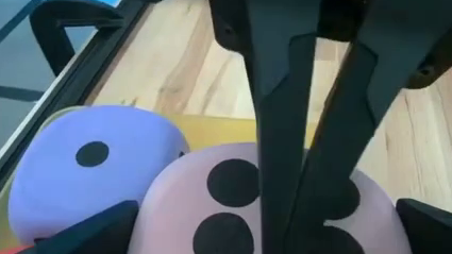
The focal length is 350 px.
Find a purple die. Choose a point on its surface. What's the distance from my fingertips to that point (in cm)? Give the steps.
Where the fingertips would meet: pixel (272, 213), depth ≈ 11.0 cm
Purple die: pixel (90, 172), depth ≈ 17.1 cm
Forward = object depth − fingertip depth = 17.1 − 11.0 = 6.1 cm
Right of the fingertips ≈ -8.5 cm
Down from the fingertips ≈ -0.9 cm
Total distance = √(forward² + right² + down²) = √(6.1² + (-8.5)² + (-0.9)²) = 10.5 cm
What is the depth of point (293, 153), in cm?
7.7
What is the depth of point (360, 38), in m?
0.076
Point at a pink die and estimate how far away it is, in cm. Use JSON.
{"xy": [158, 225], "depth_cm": 9.4}
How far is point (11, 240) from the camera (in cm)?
23.8
